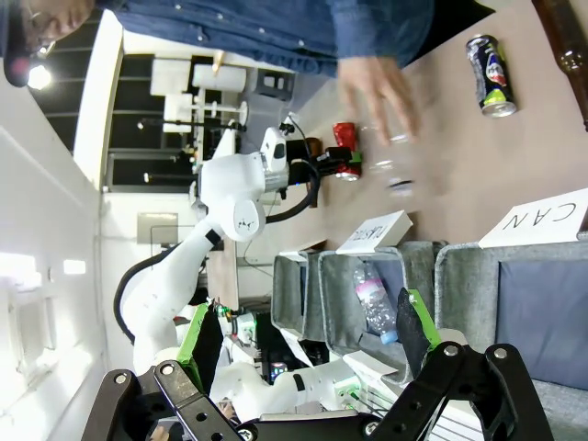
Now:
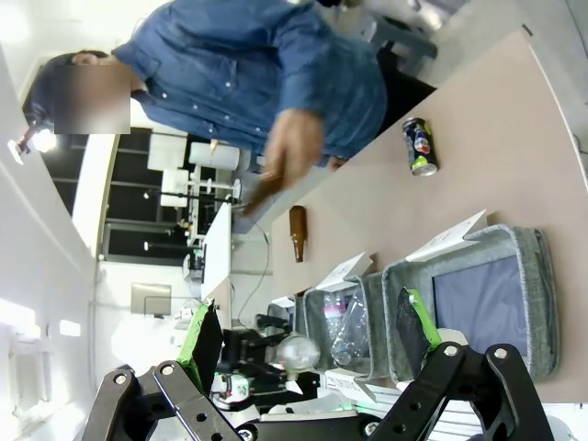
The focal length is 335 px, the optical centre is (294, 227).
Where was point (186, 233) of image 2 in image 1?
[191, 160]
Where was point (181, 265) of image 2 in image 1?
[187, 193]
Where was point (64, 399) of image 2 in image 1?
[71, 341]
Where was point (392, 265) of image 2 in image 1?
[453, 248]
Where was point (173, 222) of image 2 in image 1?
[178, 148]
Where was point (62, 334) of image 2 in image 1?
[66, 274]
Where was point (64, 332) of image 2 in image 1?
[69, 271]
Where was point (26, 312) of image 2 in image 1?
[25, 261]
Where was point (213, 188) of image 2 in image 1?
[219, 112]
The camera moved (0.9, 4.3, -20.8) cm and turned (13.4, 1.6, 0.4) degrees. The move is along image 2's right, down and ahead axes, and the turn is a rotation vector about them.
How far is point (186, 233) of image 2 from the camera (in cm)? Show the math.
Same point in image 1: (191, 160)
Lens distortion: small
Corrected for the turn = (191, 160) rotated by (-13.4, -1.6, -0.4) degrees = (182, 240)
Disparity in y = 240 - 233 = 7 px, too small to triangulate
Estimated depth: about 534.1 cm
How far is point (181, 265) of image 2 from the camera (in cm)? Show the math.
Same point in image 1: (187, 193)
Lens distortion: small
Corrected for the turn = (187, 193) rotated by (-13.4, -1.6, -0.4) degrees = (176, 273)
Disparity in y = 273 - 265 = 8 px, too small to triangulate
Estimated depth: about 609.2 cm
